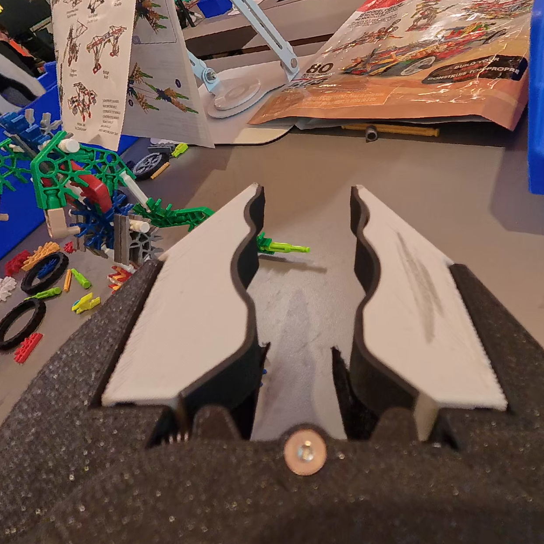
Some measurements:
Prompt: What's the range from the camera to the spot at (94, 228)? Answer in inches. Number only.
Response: 8.9

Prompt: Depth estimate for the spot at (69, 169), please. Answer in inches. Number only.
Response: 7.1

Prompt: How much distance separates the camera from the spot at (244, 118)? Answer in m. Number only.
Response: 0.379

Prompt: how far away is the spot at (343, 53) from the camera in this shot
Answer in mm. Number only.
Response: 368

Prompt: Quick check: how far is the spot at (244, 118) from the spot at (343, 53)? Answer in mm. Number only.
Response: 136

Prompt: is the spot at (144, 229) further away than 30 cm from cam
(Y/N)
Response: N

